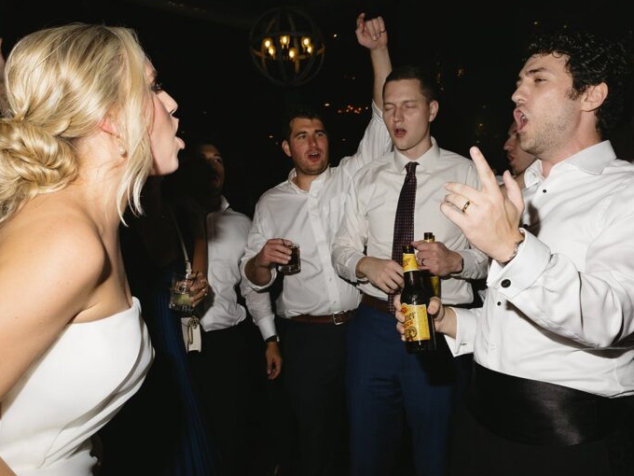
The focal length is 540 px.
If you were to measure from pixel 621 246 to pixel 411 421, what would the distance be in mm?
1435

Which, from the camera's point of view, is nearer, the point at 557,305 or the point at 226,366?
the point at 557,305

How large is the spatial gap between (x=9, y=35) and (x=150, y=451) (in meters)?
4.19

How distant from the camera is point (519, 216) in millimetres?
1285

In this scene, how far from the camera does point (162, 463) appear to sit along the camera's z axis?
7.71ft

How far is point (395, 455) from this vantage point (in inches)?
101

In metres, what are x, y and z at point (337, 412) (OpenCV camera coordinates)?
(0.11, 0.96, 2.93)

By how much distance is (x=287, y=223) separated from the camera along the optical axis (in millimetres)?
3358

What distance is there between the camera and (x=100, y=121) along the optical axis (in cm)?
128

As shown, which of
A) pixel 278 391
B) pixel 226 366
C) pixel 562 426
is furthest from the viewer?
pixel 278 391

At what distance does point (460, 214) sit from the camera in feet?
4.06

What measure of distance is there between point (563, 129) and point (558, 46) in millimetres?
284

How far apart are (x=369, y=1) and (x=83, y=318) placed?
21.2 feet

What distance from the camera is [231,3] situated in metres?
7.85

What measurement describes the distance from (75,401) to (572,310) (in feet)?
3.70

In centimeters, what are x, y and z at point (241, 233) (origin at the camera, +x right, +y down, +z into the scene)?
(-50, -3, 362)

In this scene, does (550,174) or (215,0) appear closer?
(550,174)

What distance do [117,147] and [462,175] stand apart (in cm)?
186

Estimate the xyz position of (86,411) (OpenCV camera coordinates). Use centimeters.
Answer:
(-50, 38, 119)

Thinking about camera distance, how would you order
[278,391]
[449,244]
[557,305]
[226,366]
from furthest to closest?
[278,391]
[226,366]
[449,244]
[557,305]

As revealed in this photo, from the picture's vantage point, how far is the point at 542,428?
153cm

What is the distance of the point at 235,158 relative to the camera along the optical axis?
810 cm

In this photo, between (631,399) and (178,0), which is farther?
(178,0)
